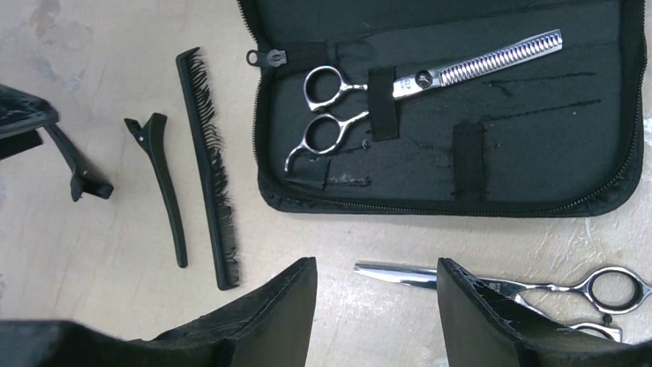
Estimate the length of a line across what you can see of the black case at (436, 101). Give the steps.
Physical size ≈ 21.1 cm
Endpoints: (256, 101), (640, 101)
Size in the image = 640 − 256 = 384 px
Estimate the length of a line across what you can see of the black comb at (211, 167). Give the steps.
Physical size ≈ 17.1 cm
Endpoints: (190, 50), (233, 286)
Size in the image = √((233 − 190)² + (286 − 50)²) = 240 px
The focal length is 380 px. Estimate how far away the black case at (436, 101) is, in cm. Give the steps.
Depth = focal length × physical size ÷ size in the image = 380 × 21.1 ÷ 384 = 20.9 cm
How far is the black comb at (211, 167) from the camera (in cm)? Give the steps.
Depth = focal length × physical size ÷ size in the image = 380 × 17.1 ÷ 240 = 27.1 cm
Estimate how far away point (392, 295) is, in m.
0.23
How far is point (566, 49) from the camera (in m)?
0.19
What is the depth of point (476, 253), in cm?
21.3
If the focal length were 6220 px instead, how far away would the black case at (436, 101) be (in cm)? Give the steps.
Depth = focal length × physical size ÷ size in the image = 6220 × 21.1 ÷ 384 = 341.8 cm
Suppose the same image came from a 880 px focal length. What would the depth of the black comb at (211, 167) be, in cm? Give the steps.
Depth = focal length × physical size ÷ size in the image = 880 × 17.1 ÷ 240 = 62.7 cm
